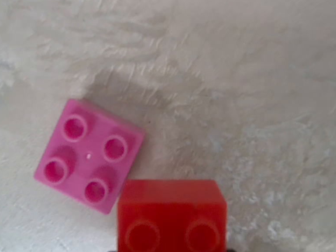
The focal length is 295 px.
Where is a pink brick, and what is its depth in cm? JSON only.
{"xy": [88, 156], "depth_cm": 11.2}
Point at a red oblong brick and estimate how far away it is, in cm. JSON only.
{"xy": [172, 239], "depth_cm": 8.0}
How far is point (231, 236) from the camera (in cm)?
13.3
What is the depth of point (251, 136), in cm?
13.3
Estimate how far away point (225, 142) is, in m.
0.133
